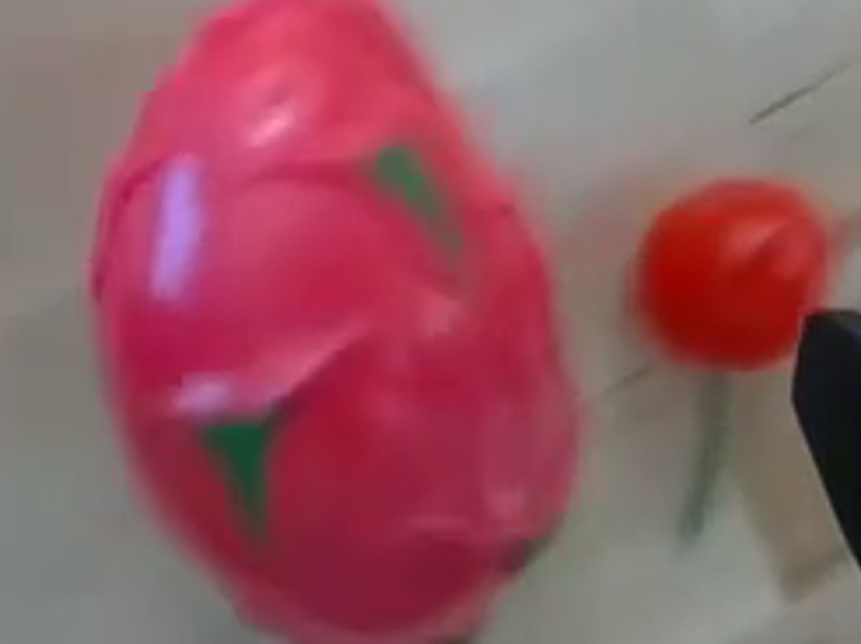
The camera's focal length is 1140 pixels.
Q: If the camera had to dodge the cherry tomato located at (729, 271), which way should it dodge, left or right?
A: left
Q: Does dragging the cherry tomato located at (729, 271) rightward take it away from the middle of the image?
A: yes
